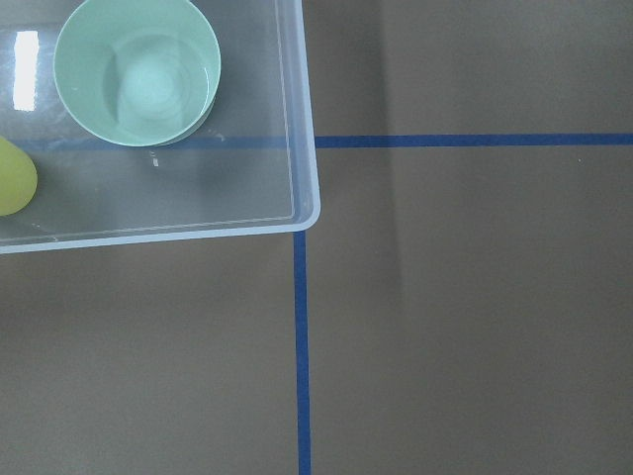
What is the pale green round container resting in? It is inside a clear plastic bin.
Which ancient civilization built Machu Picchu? The Inca civilization built Machu Picchu.
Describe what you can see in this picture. A clear plastic bin holding a pale green bowl-like container and a partly visible yellow object sits on a grey-brown surface marked with blue lines.
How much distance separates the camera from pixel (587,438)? 0.388 meters
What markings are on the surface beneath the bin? The surface has straight blue lines that run across and down it.
